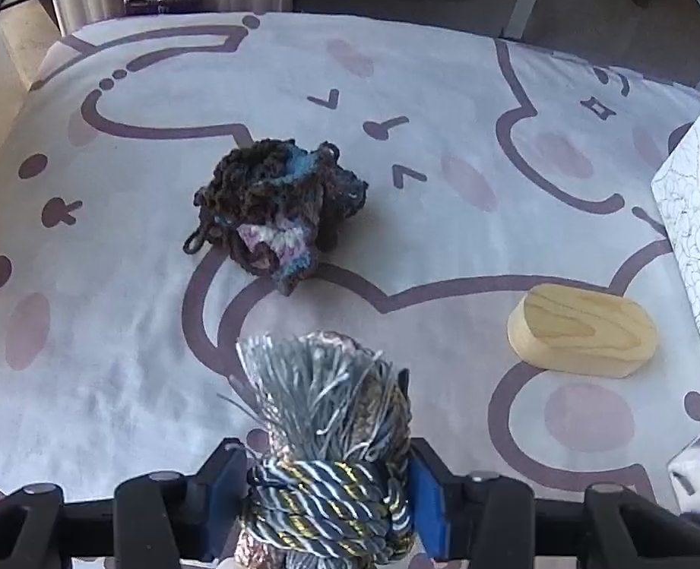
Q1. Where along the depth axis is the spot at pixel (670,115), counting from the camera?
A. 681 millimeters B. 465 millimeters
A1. B

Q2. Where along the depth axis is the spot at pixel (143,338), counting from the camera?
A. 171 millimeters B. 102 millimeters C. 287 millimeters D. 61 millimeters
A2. C

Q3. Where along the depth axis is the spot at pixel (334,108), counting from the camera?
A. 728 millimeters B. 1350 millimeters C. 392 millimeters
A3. C

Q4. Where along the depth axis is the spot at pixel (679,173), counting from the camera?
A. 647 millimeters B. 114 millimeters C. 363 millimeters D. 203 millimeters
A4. C

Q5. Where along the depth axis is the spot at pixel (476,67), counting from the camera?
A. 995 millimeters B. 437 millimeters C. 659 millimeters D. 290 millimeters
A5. B

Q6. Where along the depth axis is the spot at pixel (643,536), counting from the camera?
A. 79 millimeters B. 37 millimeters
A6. A

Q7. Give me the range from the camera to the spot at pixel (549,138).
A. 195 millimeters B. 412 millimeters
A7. B

